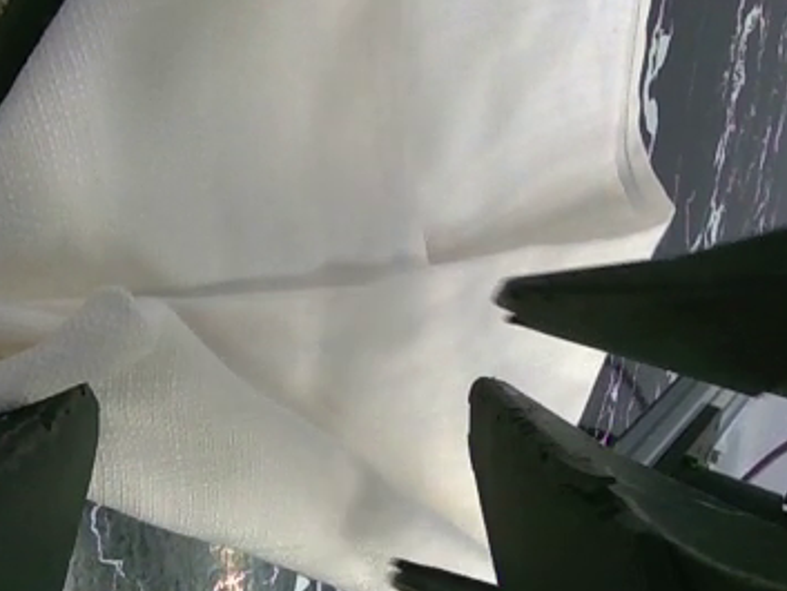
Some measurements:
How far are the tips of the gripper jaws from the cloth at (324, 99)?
7.1 cm.

